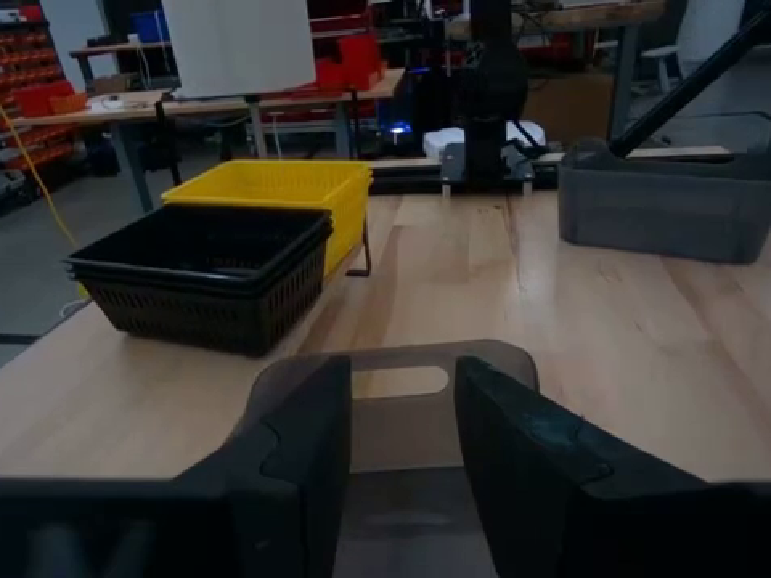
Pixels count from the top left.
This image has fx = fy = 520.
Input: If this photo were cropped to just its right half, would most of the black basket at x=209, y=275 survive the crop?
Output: no
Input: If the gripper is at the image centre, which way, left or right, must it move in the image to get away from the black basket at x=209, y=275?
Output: right
